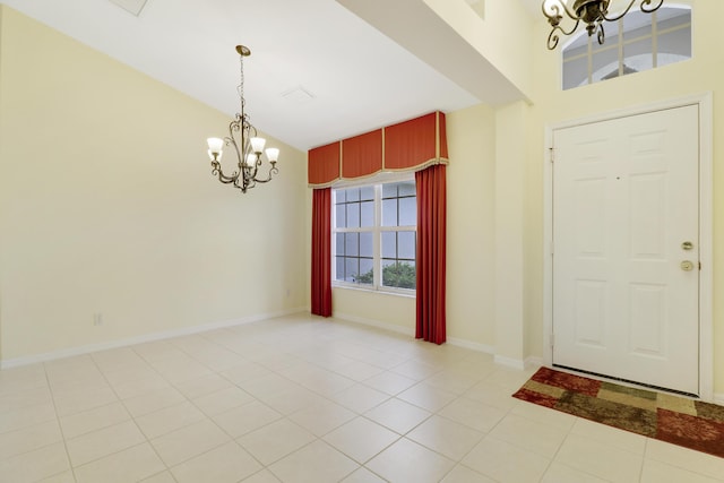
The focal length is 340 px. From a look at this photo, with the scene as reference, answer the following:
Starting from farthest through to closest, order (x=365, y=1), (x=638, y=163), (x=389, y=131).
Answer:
(x=389, y=131) > (x=638, y=163) > (x=365, y=1)

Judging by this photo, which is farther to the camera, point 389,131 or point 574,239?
point 389,131

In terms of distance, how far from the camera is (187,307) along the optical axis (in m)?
4.50

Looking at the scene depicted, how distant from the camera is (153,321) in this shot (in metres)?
4.21

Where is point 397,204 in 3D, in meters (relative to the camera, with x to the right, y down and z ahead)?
(0.50, -0.52, 4.67)

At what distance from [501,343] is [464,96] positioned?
260 cm

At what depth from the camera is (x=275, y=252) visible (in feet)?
17.9

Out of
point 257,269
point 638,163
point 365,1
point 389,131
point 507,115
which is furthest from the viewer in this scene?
point 257,269

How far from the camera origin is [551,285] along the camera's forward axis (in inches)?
128

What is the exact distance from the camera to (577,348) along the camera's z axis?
10.2ft

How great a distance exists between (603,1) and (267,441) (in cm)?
303

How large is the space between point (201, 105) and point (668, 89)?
5.08 m

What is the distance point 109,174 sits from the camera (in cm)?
391

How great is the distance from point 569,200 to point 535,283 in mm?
848

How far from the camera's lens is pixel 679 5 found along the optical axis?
2.65 meters

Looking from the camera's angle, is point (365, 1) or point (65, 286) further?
point (65, 286)

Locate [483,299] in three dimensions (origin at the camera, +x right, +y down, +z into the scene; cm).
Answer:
(134, 64, 371)

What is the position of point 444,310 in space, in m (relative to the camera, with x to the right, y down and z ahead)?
(0.96, 0.81, 3.96)

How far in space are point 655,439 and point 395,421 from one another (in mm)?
1607

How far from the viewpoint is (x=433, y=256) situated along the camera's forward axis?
13.2 ft

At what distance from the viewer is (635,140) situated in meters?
2.79

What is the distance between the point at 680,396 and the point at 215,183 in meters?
5.41

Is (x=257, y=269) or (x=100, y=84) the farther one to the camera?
(x=257, y=269)
